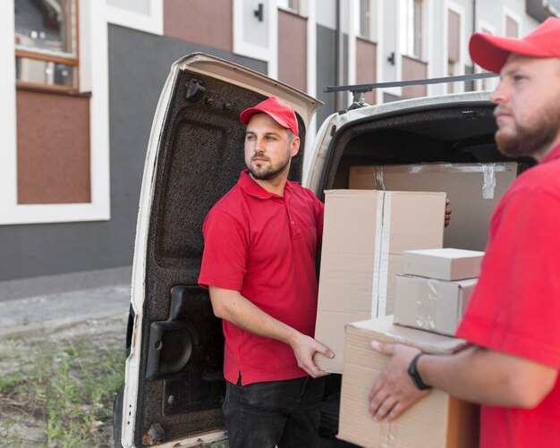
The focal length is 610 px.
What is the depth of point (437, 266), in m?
1.527
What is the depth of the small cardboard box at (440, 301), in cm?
147.9
